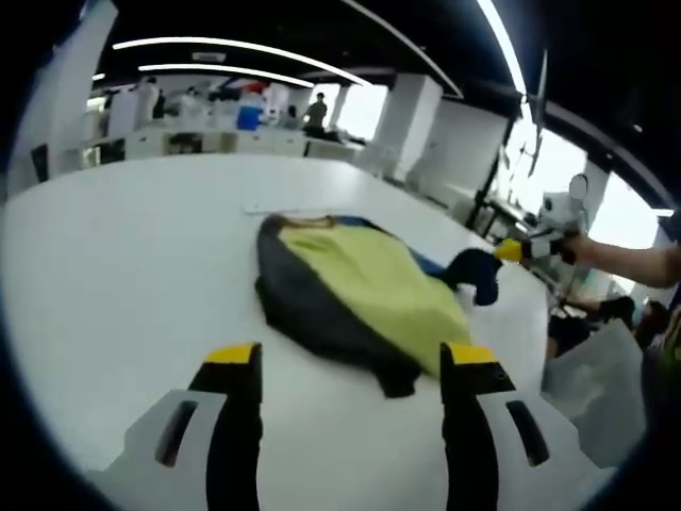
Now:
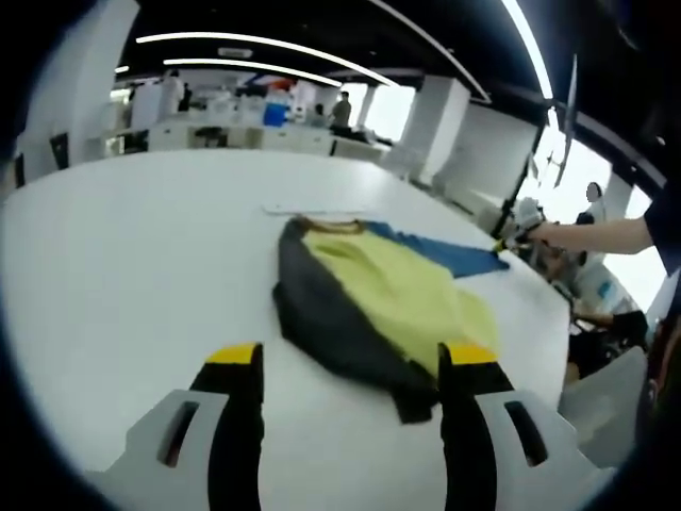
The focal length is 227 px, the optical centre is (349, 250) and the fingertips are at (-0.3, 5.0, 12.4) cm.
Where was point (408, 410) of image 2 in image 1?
[391, 386]
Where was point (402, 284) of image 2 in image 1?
[377, 272]
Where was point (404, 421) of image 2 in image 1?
[388, 396]
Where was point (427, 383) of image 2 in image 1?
[407, 359]
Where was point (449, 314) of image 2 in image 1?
[426, 298]
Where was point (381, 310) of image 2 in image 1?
[358, 296]
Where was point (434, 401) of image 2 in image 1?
[416, 377]
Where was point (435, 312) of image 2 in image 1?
[410, 295]
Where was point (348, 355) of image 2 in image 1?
[331, 338]
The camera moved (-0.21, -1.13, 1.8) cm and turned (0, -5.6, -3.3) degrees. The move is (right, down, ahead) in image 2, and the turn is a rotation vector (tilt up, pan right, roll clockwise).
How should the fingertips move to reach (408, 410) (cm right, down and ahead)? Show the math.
Match in image 1: (391, 386)
Lens distortion: too large to triangulate
Depth by eye ≈ 16.7 cm
Right of the camera ≈ 5.6 cm
Down from the camera ≈ 14.9 cm
From the fingertips = (right, down, depth) − fingertips = (5.6, 14.9, 16.7) − (-0.3, 5.0, 12.4) = (5.9, 9.9, 4.3) cm
Would the fingertips close on that exact spot? no
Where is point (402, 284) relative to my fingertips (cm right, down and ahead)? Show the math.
Match in image 1: (377, 272)
Lens distortion: small
With the camera's turn undone = (377, 272) rotated by (0, 5.6, 3.3) degrees = (399, 275)
Disparity in y = 275 − 284 = -9 px, too small to triangulate
Depth by eye ≈ 31.9 cm
Right of the camera ≈ 7.8 cm
Down from the camera ≈ 4.9 cm
From the fingertips = (right, down, depth) − fingertips = (7.8, 4.9, 31.9) − (-0.3, 5.0, 12.4) = (8.1, -0.1, 19.5) cm
Would the fingertips close on that exact spot? no
